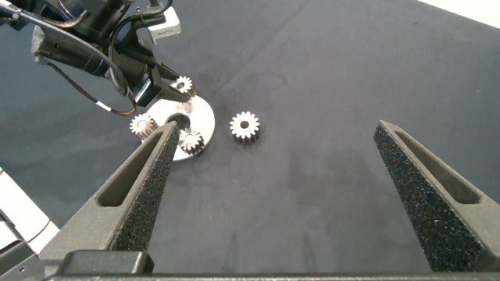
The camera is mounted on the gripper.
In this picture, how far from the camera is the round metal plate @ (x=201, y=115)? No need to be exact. 48 cm
